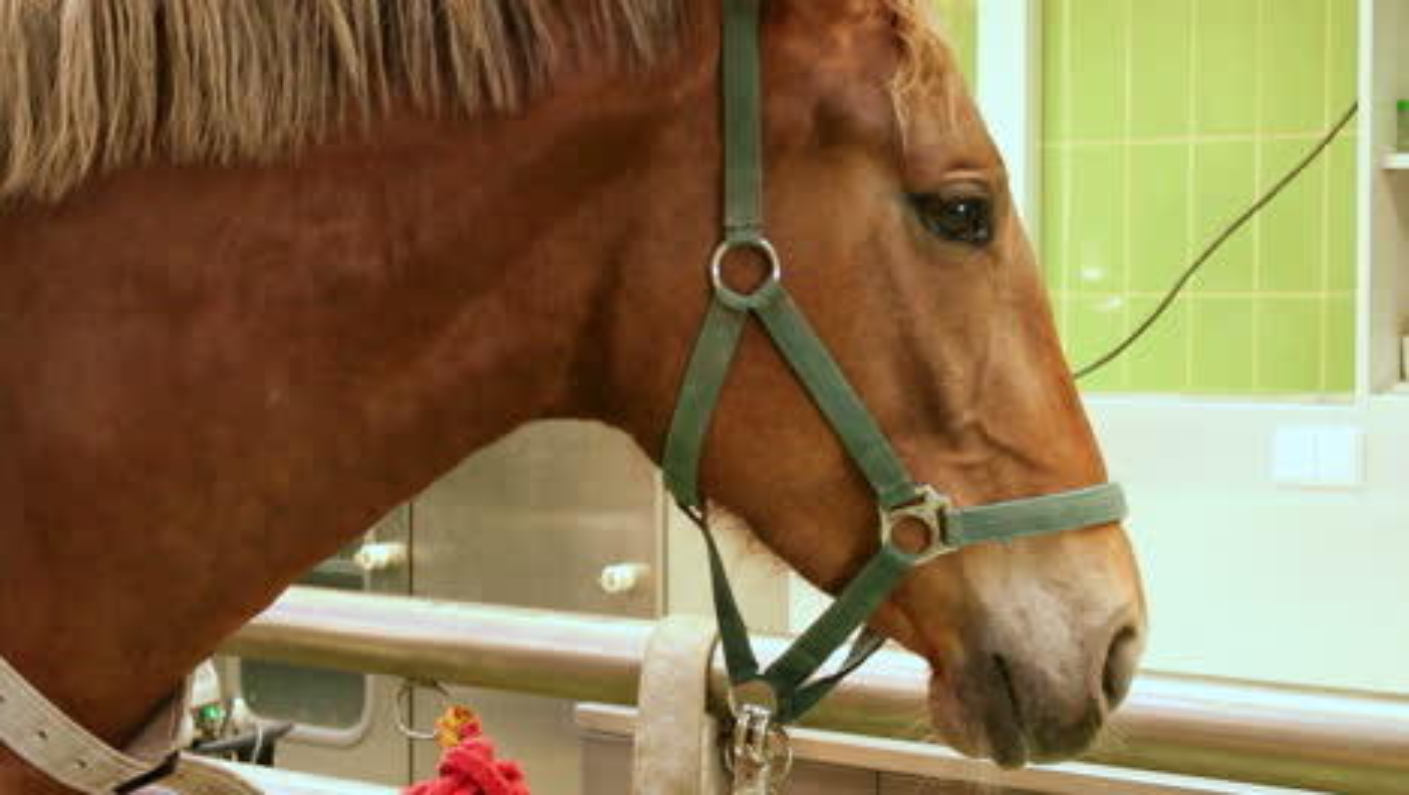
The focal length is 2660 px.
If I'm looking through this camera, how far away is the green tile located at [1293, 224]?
Looks like 3.62 metres.
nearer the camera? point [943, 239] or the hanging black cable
It's point [943, 239].
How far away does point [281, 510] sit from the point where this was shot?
The depth is 2.03 metres.
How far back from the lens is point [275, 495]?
Close to 2.03 metres.
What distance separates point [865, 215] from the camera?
Close to 2.06 metres.
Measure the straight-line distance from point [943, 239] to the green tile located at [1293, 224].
Approximately 1.67 metres.
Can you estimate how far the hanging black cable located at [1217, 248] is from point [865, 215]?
Just about 1.71 metres.
